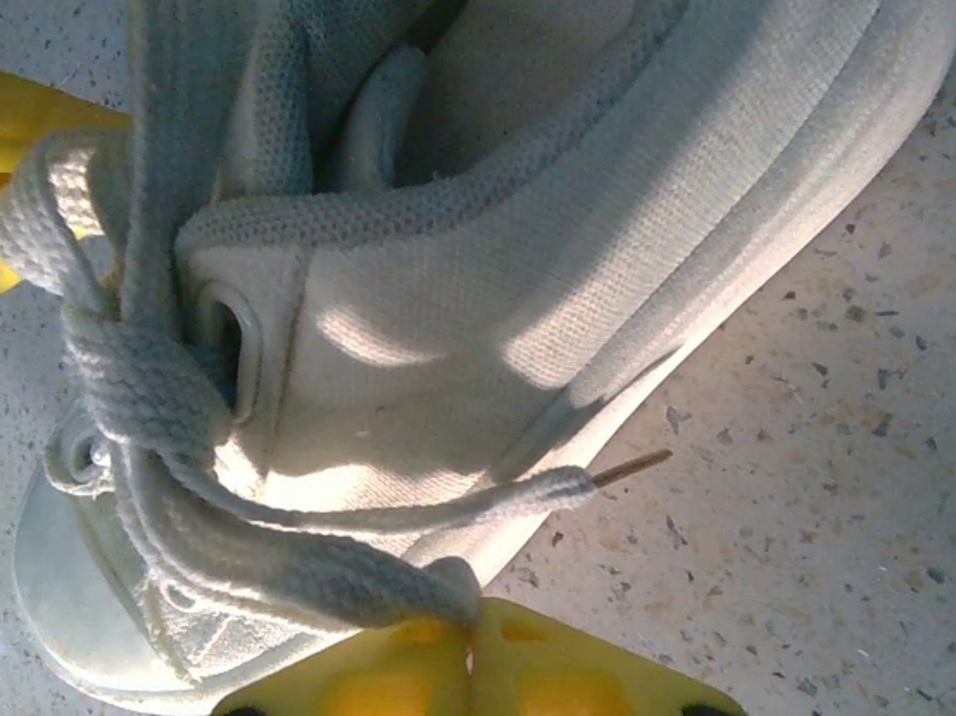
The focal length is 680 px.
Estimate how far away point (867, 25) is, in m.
0.084
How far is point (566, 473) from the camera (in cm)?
11.1
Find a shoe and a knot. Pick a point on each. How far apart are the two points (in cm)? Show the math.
Shoe: at (427, 211), depth ≈ 7.4 cm
Knot: at (150, 397), depth ≈ 8.2 cm
Difference across the image ≈ 4.0 cm
Depth difference = 8.2 - 7.4 = 0.8 cm
Distance = sqrt(difference across the image^2 + depth difference^2) = sqrt(4.0^2 + 0.8^2) = 4.1 cm
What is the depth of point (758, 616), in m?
0.133
